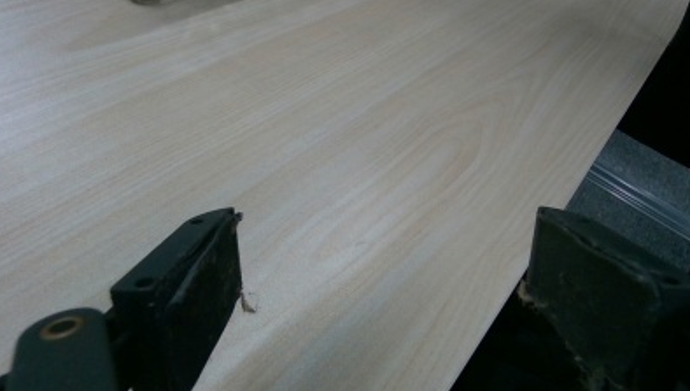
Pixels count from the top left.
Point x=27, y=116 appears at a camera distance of 16.9cm.
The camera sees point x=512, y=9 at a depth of 31.5cm.
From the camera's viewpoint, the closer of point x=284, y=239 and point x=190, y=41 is point x=284, y=239.
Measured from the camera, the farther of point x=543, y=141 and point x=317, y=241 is point x=543, y=141.
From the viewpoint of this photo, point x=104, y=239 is 14.1cm away.
